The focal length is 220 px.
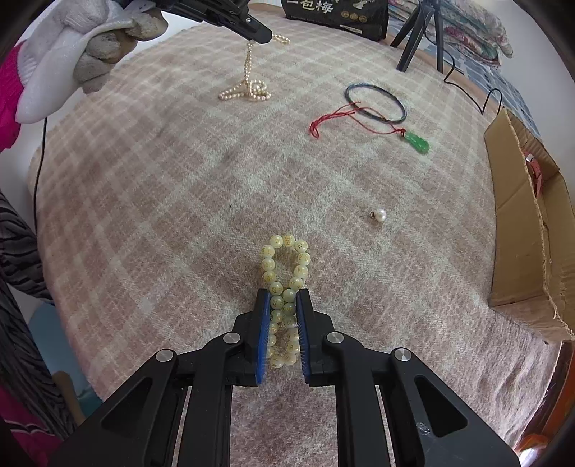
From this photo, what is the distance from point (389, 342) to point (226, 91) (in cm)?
26.9

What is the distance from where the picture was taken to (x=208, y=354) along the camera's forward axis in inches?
2.58

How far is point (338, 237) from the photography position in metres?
0.139

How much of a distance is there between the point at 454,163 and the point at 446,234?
8.8 cm

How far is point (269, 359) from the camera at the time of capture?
0.373 feet

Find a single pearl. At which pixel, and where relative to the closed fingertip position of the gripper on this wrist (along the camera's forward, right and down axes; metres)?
(380,215), offset (0.010, 0.065, -0.052)

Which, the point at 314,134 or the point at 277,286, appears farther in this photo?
the point at 314,134

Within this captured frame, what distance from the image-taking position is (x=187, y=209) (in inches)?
5.82

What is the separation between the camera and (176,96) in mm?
197

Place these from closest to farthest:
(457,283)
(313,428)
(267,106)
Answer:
1. (313,428)
2. (457,283)
3. (267,106)

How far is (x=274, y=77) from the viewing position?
20.3 cm

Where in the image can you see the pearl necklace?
(248, 88)

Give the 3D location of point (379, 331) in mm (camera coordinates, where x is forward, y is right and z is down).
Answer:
(118, 59, 57)

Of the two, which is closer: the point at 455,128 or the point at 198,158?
the point at 198,158

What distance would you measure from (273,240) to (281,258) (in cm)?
1.2

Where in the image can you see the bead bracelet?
[285,287]

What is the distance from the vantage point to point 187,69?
0.220m

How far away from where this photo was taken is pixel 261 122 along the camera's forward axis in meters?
0.174

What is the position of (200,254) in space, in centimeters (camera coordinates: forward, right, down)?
(13.7, -5.4, 1.0)

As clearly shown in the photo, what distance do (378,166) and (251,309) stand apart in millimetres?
141
